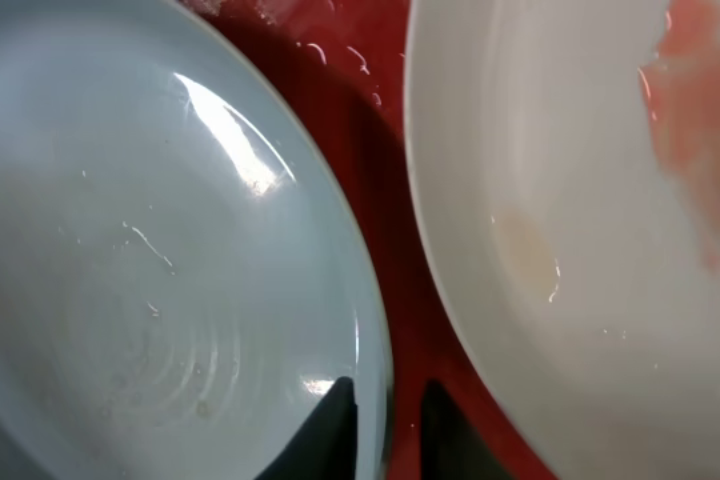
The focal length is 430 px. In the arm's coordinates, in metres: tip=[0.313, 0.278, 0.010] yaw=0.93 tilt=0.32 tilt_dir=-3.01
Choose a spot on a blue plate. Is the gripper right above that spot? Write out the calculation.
Blue plate: pixel (140, 267)
Where the gripper would land: (394, 381)
Offset right in the picture ≈ -0.074 m
Offset up in the picture ≈ 0.021 m
Picture right, in the arm's axes = (cos(yaw), sin(yaw)) = (cos(0.93), sin(0.93)) = (0.598, 0.802)
Picture up, in the arm's axes = (-sin(yaw), cos(yaw)) = (-0.802, 0.598)
Move = offset right × picture right + offset up × picture up = -0.074 × (0.598, 0.802) + 0.021 × (-0.802, 0.598) = (-0.061, -0.047) m
Goal = tip + move = (0.313, 0.278) + (-0.061, -0.047) = (0.252, 0.231) m
Length of the move = √((-0.061)² + (-0.047)²) = 0.077 m
Lined up (within 0.02 m)? 0.077 ≥ 0.02, so no
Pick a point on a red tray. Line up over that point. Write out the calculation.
Red tray: pixel (380, 159)
Where the gripper would land: (394, 381)
Offset right in the picture ≈ -0.005 m
Offset up in the picture ≈ 0.051 m
Picture right, in the arm's axes = (cos(yaw), sin(yaw)) = (cos(0.93), sin(0.93)) = (0.598, 0.802)
Picture up, in the arm's axes = (-sin(yaw), cos(yaw)) = (-0.802, 0.598)
Move = offset right × picture right + offset up × picture up = -0.005 × (0.598, 0.802) + 0.051 × (-0.802, 0.598) = (-0.044, 0.026) m
Goal = tip + move = (0.313, 0.278) + (-0.044, 0.026) = (0.269, 0.304) m
Length of the move = √((-0.044)² + 0.026²) = 0.051 m
Lined up to begin with (within 0.02 m)? 0.051 ≥ 0.02, so no
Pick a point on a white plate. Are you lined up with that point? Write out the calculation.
White plate: pixel (606, 267)
Where the gripper would land: (394, 381)
Offset right in the picture ≈ 0.044 m
Offset up in the picture ≈ 0.029 m
Picture right, in the arm's axes = (cos(yaw), sin(yaw)) = (cos(0.93), sin(0.93)) = (0.598, 0.802)
Picture up, in the arm's axes = (-sin(yaw), cos(yaw)) = (-0.802, 0.598)
Move = offset right × picture right + offset up × picture up = 0.044 × (0.598, 0.802) + 0.029 × (-0.802, 0.598) = (0.003, 0.053) m
Goal = tip + move = (0.313, 0.278) + (0.003, 0.053) = (0.316, 0.331) m
Length of the move = √(0.003² + 0.053²) = 0.053 m
Lined up (within 0.02 m)? 0.053 ≥ 0.02, so no
